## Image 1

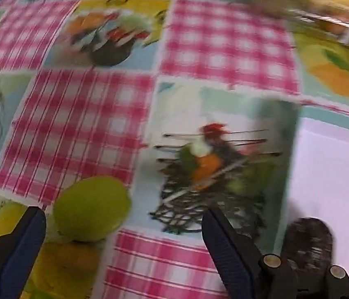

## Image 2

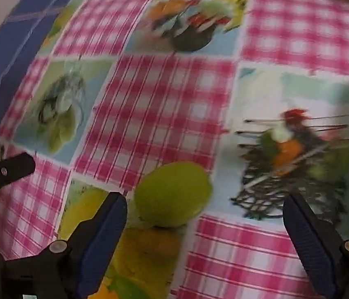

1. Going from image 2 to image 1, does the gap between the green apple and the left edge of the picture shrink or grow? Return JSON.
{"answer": "shrink"}
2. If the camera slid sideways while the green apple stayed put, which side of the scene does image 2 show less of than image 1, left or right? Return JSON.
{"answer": "right"}
